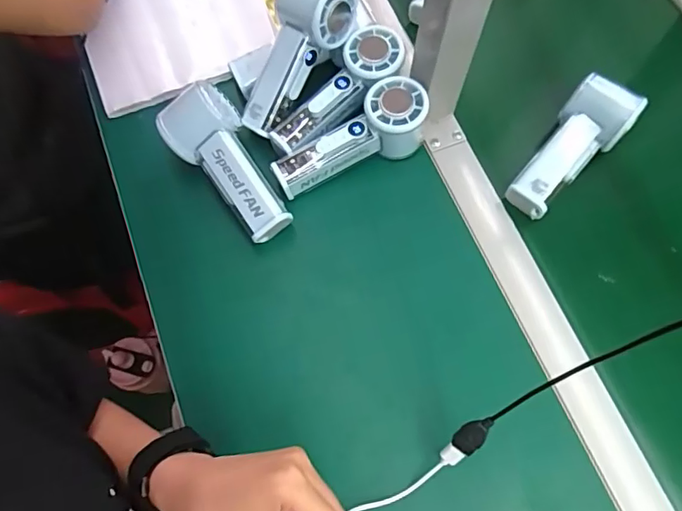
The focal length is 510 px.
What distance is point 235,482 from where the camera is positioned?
30.5 centimetres

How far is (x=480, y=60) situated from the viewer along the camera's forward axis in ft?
3.426

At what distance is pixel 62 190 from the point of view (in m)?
0.663

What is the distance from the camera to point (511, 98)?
104.5 centimetres

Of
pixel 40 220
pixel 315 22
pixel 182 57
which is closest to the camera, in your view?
pixel 315 22

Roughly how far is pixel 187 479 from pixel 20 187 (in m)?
0.498

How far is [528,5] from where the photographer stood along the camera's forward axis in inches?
35.85

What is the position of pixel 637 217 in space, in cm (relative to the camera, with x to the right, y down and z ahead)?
(42.2, -5.4, 73.2)

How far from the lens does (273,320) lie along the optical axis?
47.5cm

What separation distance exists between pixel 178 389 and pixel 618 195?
648mm

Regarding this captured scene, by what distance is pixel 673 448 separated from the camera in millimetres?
752

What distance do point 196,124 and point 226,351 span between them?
20.8 centimetres

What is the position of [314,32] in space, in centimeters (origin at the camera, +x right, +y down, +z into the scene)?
(-2.4, -20.1, 46.3)

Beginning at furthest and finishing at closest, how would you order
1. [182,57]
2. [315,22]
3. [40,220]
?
[40,220]
[182,57]
[315,22]

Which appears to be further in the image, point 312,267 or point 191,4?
point 191,4

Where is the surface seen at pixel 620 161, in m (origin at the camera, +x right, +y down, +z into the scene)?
(0.395, -0.133, 0.727)

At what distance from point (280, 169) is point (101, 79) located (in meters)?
0.232

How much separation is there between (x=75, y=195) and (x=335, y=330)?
1.379ft

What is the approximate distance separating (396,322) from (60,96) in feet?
1.607

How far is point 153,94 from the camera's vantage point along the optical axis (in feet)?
1.748

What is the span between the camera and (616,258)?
764mm

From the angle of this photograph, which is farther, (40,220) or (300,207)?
(40,220)

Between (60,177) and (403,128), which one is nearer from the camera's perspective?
(403,128)
